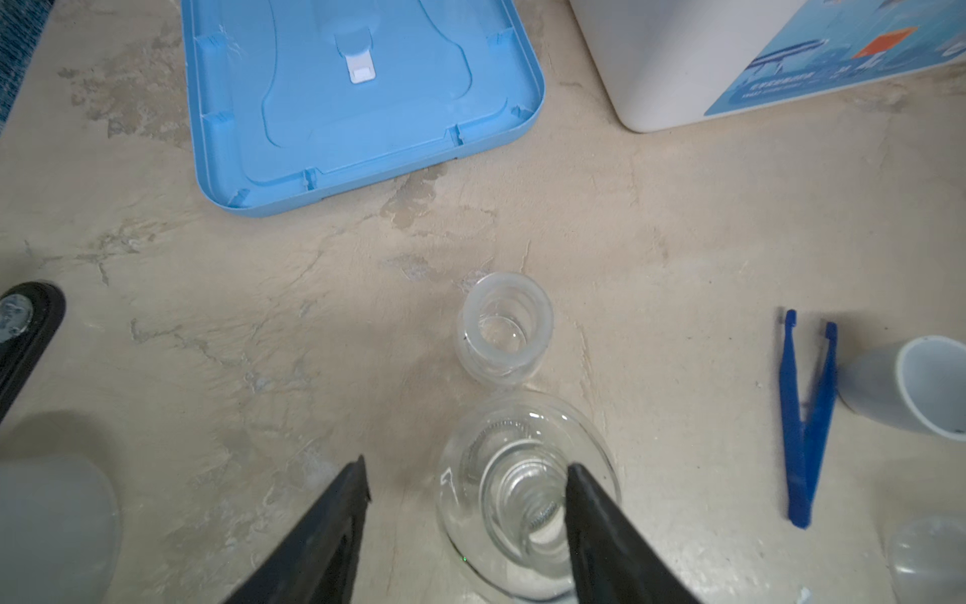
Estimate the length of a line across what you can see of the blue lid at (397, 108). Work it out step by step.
Real size ≈ 25.3 cm
Opposite edges: (189, 108), (539, 108)
Apparent size = 539 - 189 = 350 px
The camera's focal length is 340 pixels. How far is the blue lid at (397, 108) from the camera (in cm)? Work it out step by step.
Depth = focal length * real size / apparent size = 340 * 25.3 / 350 = 24.6 cm
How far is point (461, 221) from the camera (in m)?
0.228
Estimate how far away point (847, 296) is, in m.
0.206
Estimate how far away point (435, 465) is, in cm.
18.6
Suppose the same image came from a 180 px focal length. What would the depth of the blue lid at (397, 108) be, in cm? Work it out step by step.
Depth = focal length * real size / apparent size = 180 * 25.3 / 350 = 13.0 cm
